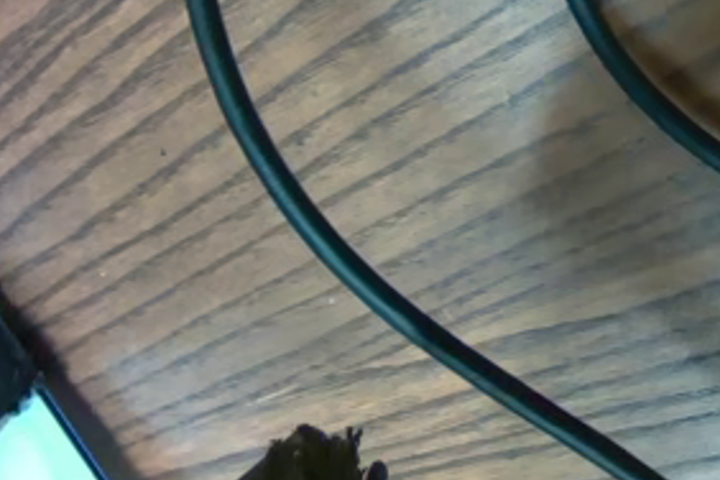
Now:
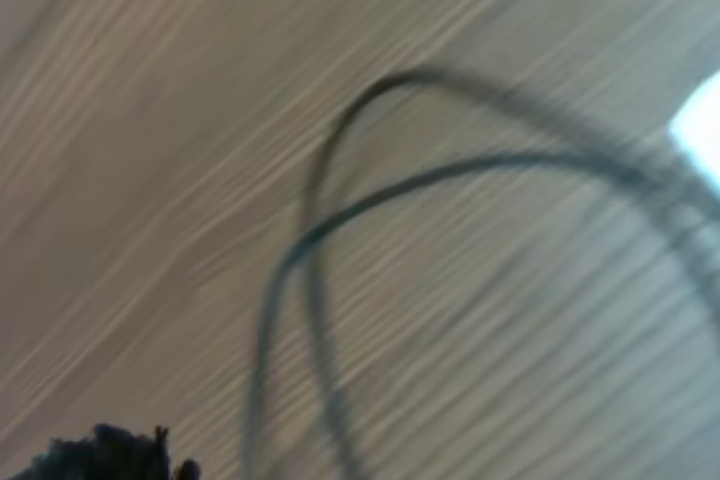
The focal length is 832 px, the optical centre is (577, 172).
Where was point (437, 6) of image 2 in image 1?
out of view
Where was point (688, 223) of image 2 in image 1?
out of view
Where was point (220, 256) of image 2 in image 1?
out of view
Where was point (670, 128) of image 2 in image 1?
out of view
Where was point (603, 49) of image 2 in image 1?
out of view
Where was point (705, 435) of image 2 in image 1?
out of view
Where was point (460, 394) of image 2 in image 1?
out of view
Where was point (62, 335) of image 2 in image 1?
out of view
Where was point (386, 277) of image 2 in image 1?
out of view
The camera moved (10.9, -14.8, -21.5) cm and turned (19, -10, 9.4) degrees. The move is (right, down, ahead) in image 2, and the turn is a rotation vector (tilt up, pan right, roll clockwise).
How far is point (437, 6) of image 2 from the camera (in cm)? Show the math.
Match in image 1: out of view, so can't triangulate
Depth ≈ 35.1 cm
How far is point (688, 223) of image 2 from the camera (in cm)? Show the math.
Match in image 1: out of view, so can't triangulate
Depth ≈ 31.5 cm
